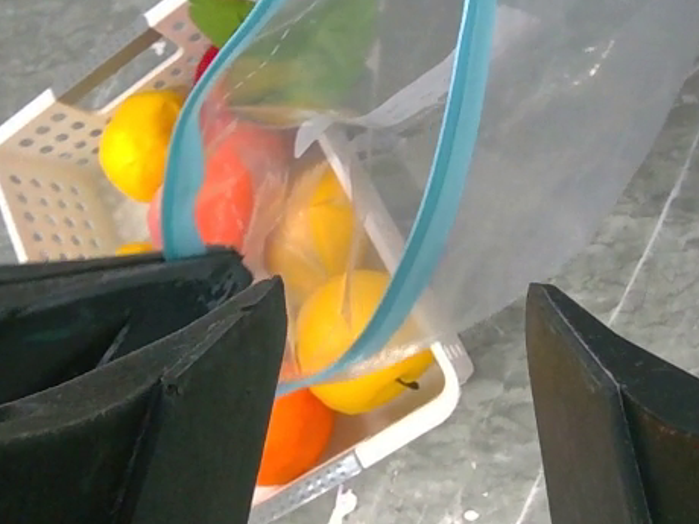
Would the white slotted basket at pixel (72, 220) get closer to the centre if the camera's view shifted right? -> no
If a marble started at the orange at pixel (139, 129) and rolled straight toward the left edge of the photo, would it cross the photo's centre line? -> no
